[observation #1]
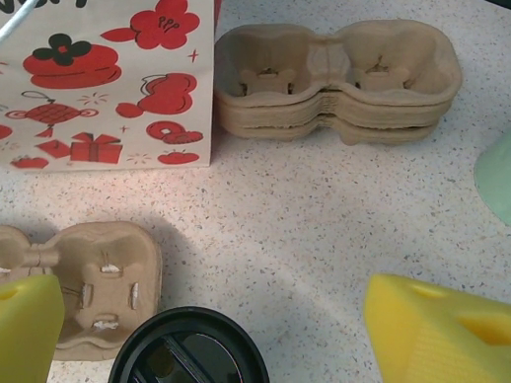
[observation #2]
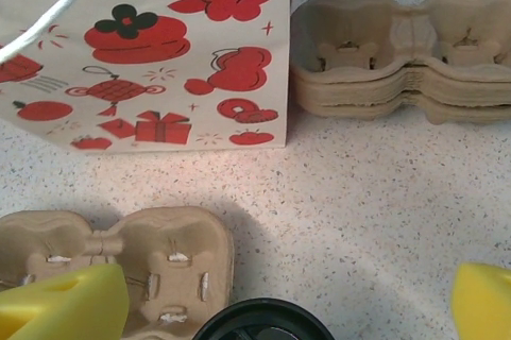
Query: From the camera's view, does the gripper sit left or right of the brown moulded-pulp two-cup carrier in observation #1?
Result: left
